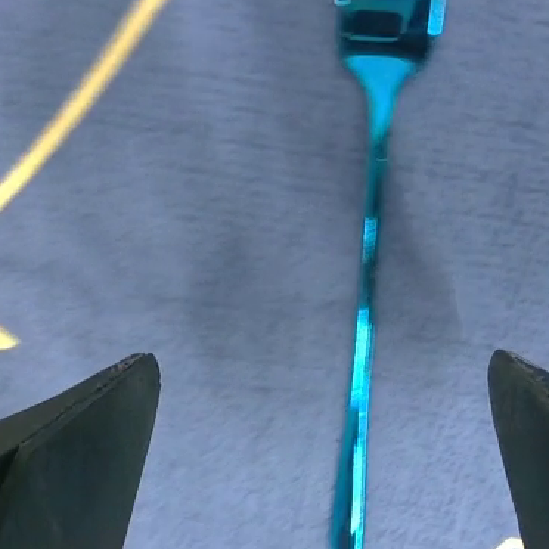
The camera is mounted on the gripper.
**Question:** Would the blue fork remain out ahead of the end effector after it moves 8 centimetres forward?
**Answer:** no

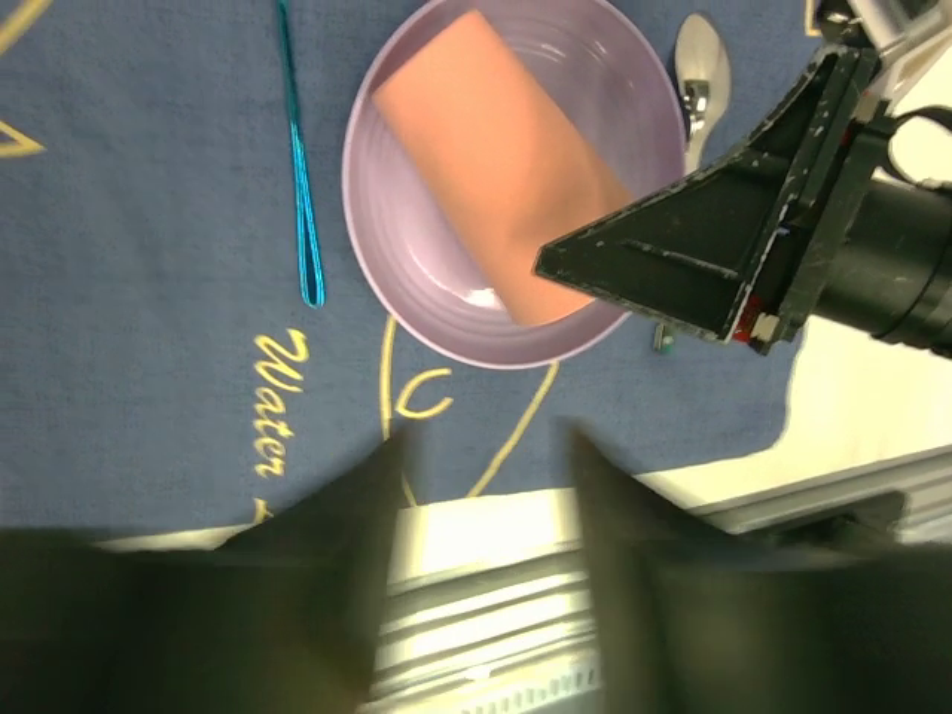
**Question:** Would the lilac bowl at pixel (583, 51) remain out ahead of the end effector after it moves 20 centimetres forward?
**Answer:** yes

